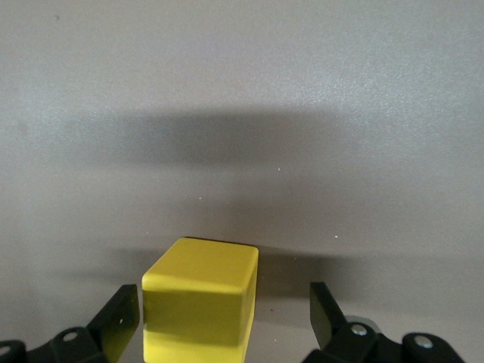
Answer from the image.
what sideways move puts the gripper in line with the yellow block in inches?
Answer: 0.4in left
